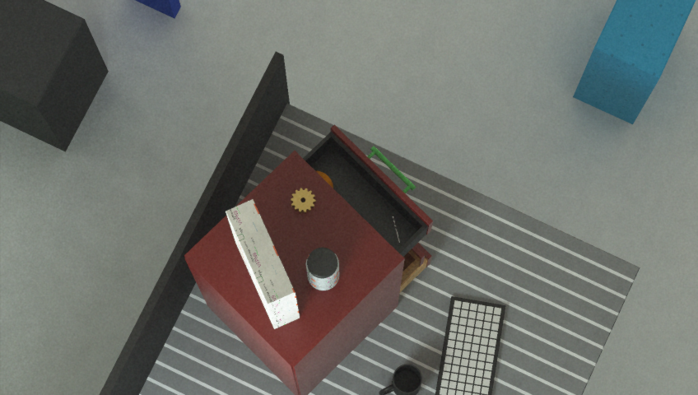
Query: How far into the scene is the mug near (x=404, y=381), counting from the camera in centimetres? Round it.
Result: Around 419 cm
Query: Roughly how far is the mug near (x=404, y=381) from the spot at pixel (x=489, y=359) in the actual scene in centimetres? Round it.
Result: Around 21 cm
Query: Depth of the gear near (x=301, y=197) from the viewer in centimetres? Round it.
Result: Around 366 cm
